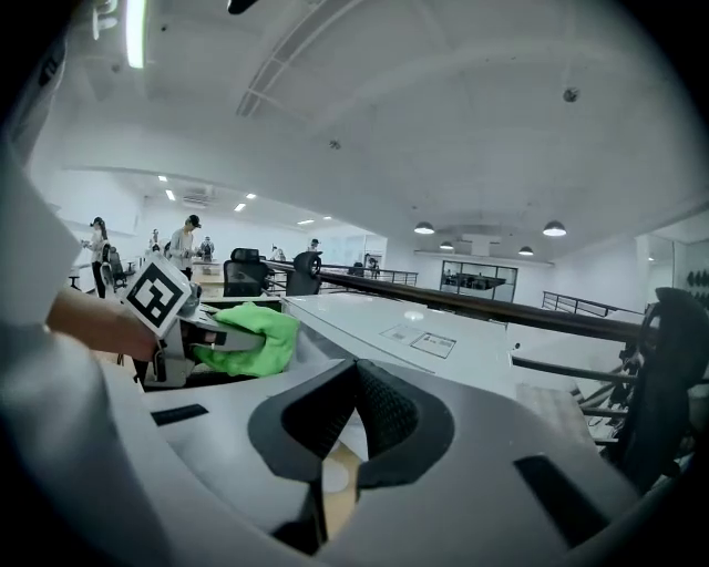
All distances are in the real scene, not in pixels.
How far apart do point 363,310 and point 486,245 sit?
681.4 cm

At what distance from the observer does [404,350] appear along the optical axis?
197 mm

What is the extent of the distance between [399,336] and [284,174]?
3695mm

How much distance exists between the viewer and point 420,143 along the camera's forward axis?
262.7 cm

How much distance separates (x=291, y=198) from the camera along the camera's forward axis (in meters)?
3.19

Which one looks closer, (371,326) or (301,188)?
(371,326)

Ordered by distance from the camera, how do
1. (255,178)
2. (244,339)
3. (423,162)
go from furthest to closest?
(423,162) → (255,178) → (244,339)

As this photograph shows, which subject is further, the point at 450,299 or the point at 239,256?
the point at 239,256

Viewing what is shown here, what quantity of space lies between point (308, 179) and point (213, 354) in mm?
3875

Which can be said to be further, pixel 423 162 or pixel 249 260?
pixel 423 162

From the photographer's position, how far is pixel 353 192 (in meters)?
4.12

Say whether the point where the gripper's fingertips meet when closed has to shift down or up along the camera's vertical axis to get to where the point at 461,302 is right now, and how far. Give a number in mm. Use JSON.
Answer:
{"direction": "down", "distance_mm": 56}

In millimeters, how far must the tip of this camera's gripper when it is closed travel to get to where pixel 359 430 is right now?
275

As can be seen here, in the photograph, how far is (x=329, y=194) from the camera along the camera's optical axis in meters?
3.75

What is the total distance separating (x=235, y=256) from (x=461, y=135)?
4.04 metres

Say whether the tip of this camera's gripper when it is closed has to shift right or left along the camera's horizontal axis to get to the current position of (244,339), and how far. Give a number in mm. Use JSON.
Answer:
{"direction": "left", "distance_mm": 153}

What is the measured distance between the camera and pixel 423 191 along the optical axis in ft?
13.82

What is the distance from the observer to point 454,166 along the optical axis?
9.816 ft

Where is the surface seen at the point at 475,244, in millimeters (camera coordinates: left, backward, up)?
(-4411, -5361, 1256)

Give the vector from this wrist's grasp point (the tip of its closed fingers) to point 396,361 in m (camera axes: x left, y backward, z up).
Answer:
(-0.054, -0.076, -0.046)

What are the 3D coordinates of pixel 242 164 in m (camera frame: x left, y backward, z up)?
(1.989, -2.236, 1.979)

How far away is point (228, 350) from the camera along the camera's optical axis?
188 millimetres

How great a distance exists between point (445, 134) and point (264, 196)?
11.683 feet

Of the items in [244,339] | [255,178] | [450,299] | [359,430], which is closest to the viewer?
[244,339]

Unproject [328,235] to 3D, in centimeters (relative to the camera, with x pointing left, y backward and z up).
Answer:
(111.8, -650.8, 171.2)

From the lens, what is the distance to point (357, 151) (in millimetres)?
3093

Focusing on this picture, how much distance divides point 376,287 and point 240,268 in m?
1.67
